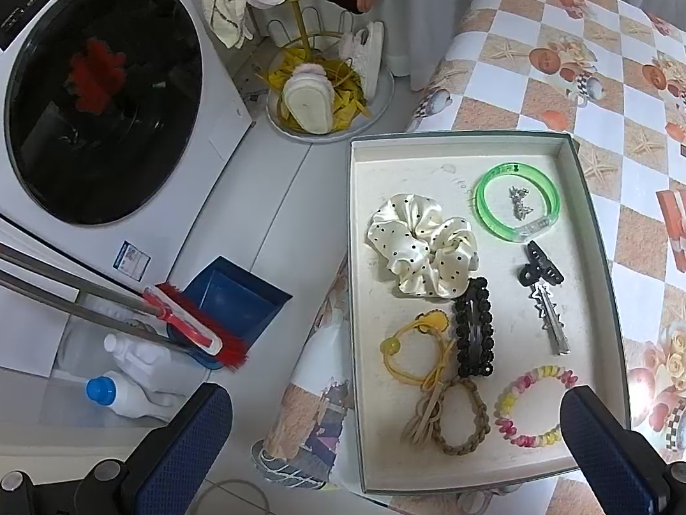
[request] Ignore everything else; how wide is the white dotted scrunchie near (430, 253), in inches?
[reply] about 3.7 in
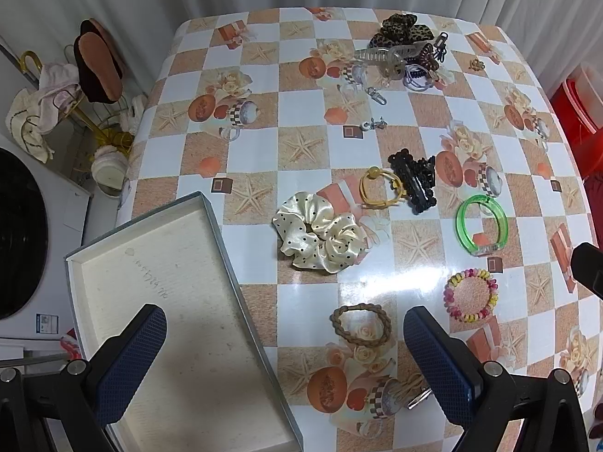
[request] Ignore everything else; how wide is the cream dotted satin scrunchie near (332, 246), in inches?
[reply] about 2.7 in
